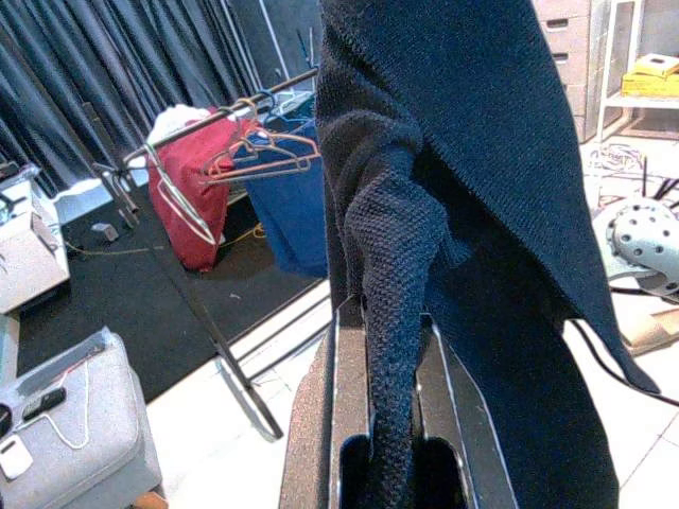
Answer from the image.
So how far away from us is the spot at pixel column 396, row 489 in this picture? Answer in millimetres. Looks like 64 millimetres.
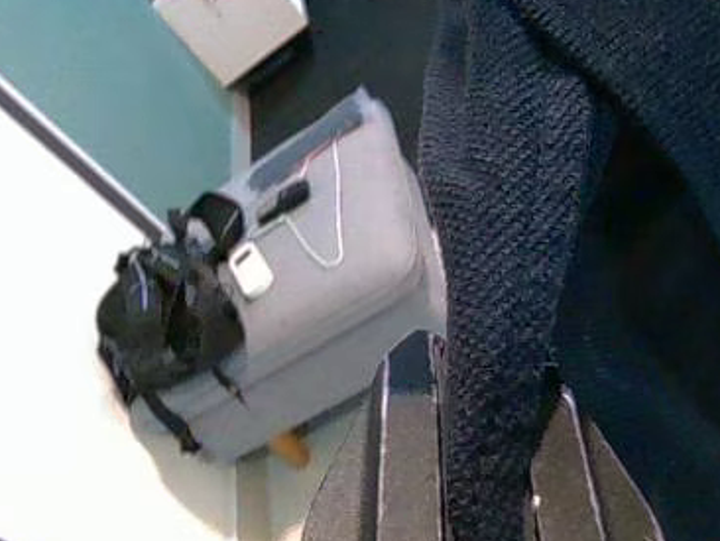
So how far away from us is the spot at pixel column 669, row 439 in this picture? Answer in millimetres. Looks like 110 millimetres.
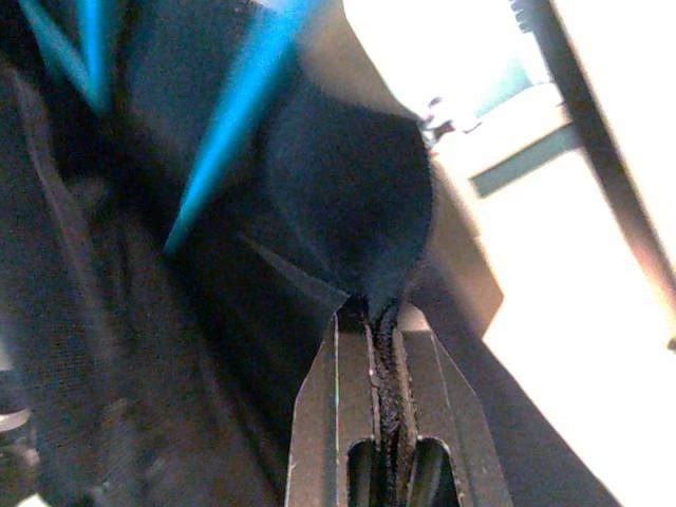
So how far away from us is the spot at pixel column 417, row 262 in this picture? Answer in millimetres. Looks like 74 millimetres.
